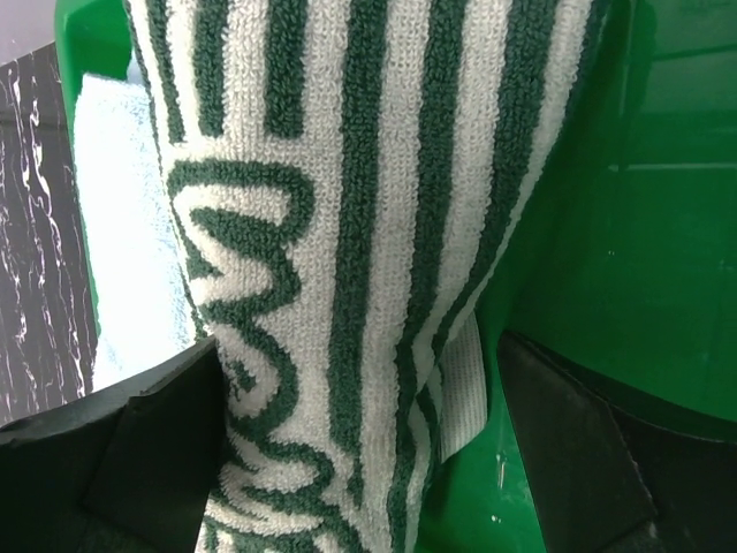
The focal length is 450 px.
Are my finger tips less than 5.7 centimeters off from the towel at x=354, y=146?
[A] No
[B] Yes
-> [A]
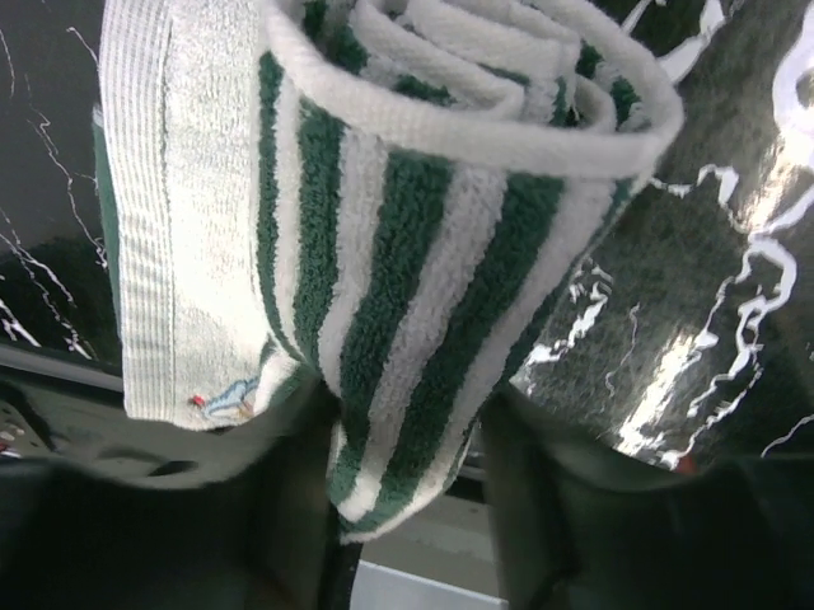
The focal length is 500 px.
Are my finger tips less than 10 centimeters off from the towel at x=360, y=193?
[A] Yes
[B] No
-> [A]
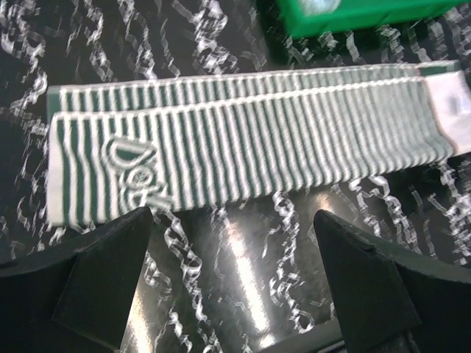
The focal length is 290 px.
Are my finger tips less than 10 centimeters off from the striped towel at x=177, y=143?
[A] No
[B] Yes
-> [A]
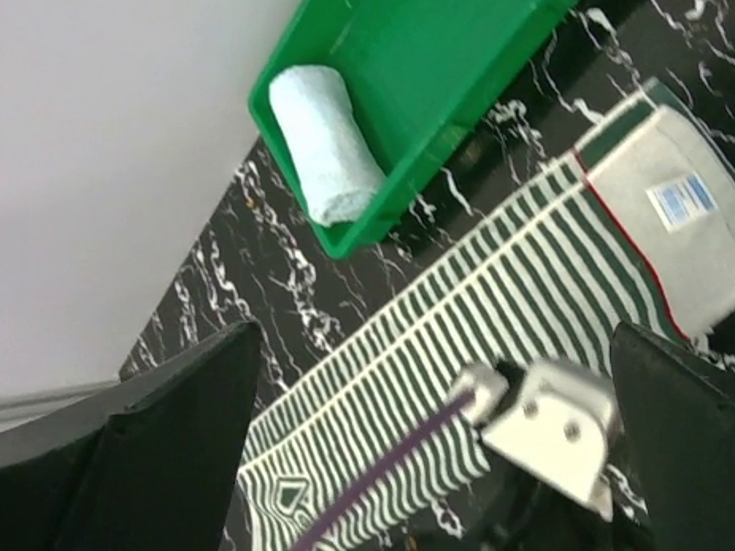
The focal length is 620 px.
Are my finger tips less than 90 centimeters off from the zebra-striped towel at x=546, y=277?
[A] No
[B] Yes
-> [B]
